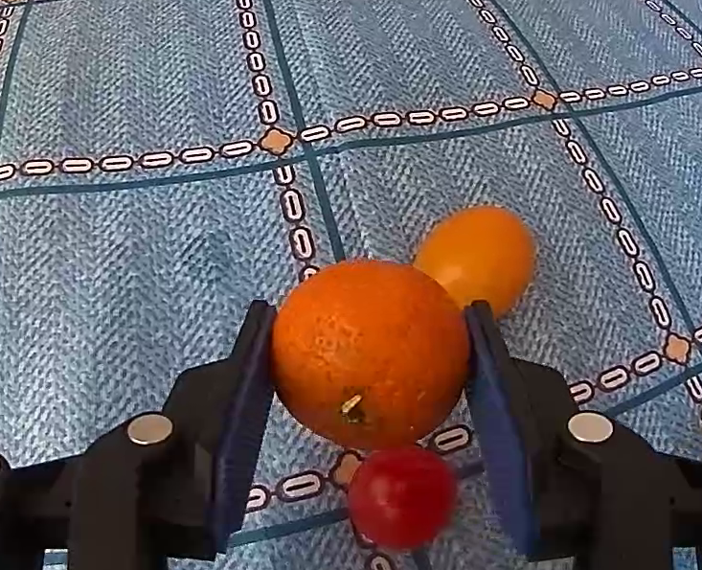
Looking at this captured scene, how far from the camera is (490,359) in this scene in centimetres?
10.2

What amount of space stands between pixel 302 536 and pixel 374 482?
29mm

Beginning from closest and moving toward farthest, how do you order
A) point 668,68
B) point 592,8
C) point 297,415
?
point 297,415, point 668,68, point 592,8

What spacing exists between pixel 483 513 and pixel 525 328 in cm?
6.6

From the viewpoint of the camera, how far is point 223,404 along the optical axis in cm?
9.2

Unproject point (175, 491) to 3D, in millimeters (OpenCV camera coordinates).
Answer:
(-24, 30, 77)

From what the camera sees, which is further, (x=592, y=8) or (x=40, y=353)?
(x=592, y=8)

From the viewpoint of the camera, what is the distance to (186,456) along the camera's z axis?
0.083 metres

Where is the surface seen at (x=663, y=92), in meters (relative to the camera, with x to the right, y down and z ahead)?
(0.163, -0.094, 0.263)

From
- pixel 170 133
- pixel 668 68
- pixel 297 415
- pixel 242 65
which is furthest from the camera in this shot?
pixel 668 68

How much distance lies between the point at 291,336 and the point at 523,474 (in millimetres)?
48

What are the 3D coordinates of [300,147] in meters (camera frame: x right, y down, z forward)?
(-0.020, -0.053, 0.224)

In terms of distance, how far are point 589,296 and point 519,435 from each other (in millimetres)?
136

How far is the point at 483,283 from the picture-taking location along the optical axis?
174 millimetres

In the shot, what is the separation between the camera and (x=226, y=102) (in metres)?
0.232

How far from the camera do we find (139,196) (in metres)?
0.203

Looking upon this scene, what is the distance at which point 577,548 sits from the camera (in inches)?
2.87

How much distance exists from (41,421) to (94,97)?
0.138 meters

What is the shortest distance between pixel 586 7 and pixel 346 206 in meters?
0.210

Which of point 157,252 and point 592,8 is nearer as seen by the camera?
point 157,252

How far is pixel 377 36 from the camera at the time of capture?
0.261 meters

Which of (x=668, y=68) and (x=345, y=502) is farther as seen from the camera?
(x=668, y=68)

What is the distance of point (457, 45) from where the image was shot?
264 millimetres
